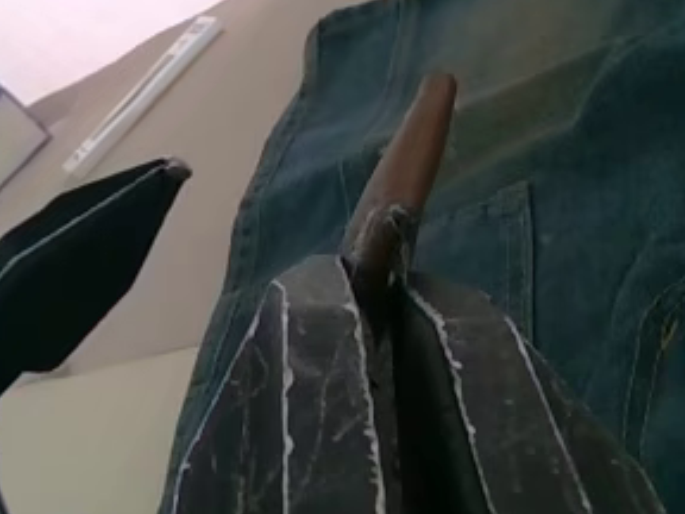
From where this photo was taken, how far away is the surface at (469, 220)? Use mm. The camera is 355 millimetres from the surface at (469, 220).
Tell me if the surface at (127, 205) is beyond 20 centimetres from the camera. no
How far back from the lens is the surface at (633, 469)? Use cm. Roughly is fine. Around 7 centimetres.
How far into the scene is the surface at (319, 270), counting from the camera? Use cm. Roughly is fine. It's 9 centimetres away.
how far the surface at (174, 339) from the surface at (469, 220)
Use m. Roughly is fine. My estimate is 0.17 metres.
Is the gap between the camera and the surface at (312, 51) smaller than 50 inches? yes
